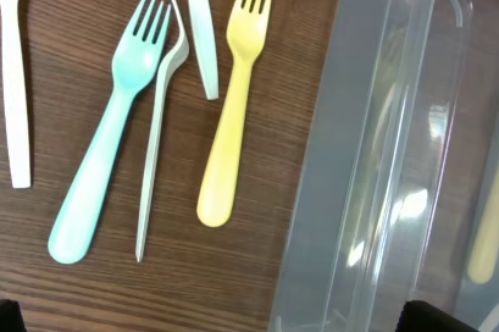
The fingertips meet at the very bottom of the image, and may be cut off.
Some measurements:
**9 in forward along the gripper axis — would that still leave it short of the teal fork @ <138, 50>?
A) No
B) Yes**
A

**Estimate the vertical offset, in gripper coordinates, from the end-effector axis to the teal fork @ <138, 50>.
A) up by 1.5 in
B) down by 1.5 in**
A

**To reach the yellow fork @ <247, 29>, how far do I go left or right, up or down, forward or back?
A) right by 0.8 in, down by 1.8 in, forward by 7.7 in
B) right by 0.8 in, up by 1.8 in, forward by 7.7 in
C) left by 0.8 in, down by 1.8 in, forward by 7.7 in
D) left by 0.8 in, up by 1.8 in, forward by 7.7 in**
B

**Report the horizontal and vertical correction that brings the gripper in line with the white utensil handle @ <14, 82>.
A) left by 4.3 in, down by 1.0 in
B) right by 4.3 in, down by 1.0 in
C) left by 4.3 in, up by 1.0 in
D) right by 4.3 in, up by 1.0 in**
C

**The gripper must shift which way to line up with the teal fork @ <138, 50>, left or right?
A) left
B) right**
A

